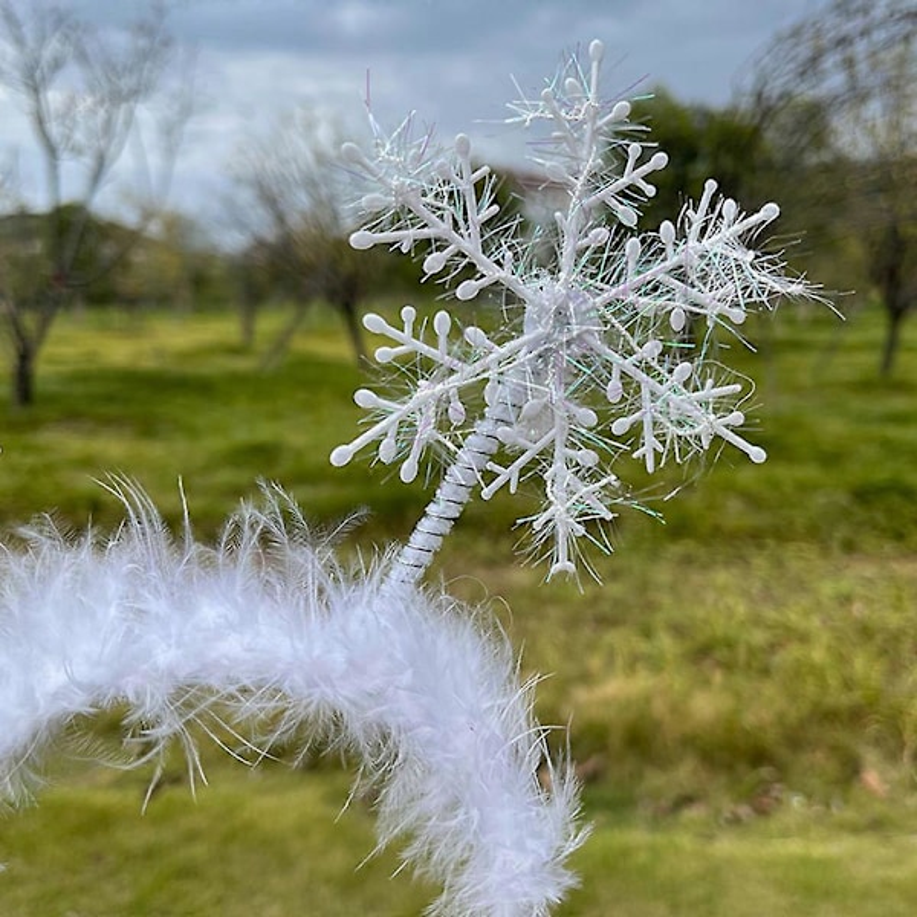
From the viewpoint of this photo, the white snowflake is 278 millimeters away.
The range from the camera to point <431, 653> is 281 millimeters.
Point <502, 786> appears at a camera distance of 286 millimeters.
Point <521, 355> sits 276 millimeters from the camera.
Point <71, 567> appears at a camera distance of 287 millimeters.
